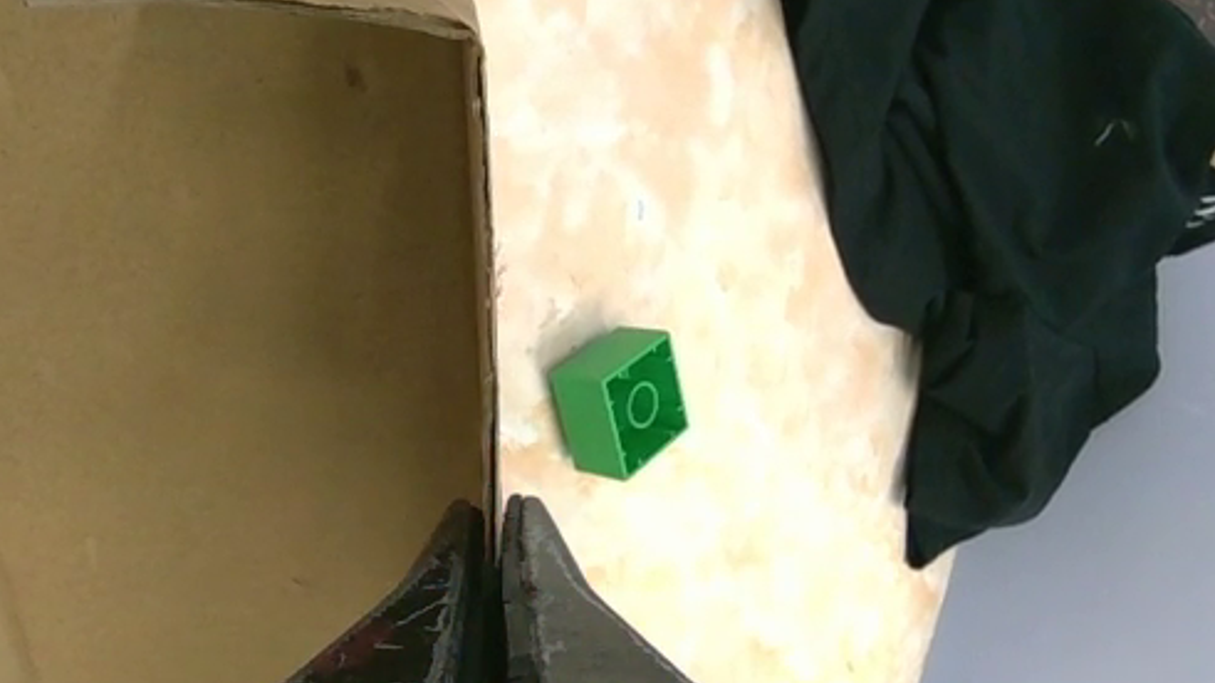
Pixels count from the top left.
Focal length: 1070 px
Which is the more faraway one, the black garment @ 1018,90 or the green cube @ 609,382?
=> the black garment
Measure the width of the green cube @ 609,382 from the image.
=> 3.7 cm
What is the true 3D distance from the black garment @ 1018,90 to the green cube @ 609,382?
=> 24.7 cm
